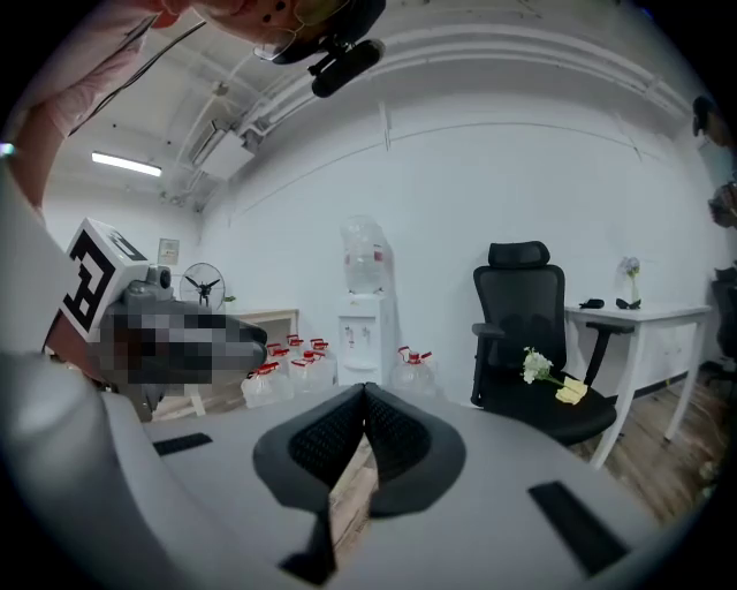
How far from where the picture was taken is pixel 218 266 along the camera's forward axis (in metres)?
2.262

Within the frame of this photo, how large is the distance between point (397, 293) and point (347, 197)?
0.867 metres

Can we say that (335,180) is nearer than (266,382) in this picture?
No

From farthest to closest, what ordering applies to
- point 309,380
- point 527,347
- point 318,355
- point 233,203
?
point 233,203 → point 318,355 → point 309,380 → point 527,347

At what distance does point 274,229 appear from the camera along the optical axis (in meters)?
1.638

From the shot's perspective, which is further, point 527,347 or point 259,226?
point 259,226

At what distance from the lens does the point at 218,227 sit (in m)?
2.330

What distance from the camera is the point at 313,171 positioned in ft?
4.692

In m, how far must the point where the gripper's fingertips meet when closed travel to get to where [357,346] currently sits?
0.901

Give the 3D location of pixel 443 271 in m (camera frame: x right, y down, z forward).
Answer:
(0.458, -0.170, 1.016)

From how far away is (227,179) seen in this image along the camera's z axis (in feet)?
6.358

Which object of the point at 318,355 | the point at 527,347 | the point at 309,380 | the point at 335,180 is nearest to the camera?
the point at 527,347

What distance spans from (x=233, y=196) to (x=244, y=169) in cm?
46.2

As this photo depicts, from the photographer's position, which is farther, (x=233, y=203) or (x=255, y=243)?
(x=233, y=203)

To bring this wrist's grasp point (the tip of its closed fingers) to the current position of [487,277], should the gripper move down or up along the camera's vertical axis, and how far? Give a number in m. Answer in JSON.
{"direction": "up", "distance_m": 0.171}

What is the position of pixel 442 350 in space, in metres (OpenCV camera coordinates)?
(0.461, 0.323, 1.024)

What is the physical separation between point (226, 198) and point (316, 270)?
2637mm

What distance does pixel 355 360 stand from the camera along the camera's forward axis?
3.192 feet

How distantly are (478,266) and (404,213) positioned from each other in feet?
1.923

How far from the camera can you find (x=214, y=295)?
2.020 m

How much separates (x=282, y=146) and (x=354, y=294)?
2252 mm

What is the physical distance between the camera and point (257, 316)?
3.758 feet

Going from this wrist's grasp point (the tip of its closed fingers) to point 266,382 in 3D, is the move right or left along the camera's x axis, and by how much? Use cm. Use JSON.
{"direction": "left", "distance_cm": 49.8}

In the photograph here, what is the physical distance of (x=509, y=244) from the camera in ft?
2.658

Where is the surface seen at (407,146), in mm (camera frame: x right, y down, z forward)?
(290, -1164, 1073)

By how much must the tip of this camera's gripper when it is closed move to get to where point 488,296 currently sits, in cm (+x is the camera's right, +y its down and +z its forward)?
(62.5, -6.6, 69.5)

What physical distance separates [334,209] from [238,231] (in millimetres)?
1636
